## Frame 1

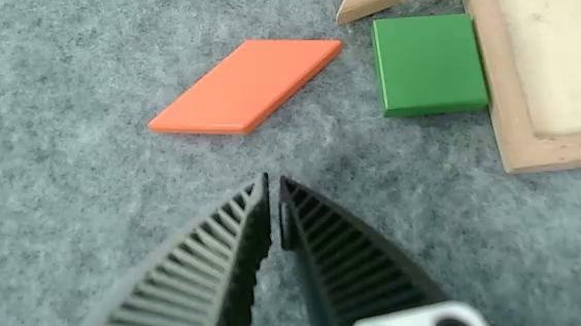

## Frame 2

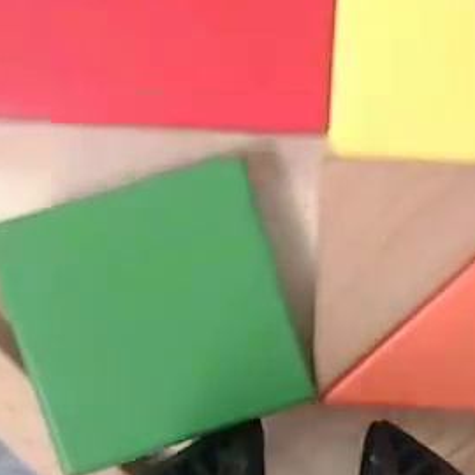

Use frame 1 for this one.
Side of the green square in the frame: right.
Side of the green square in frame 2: left.
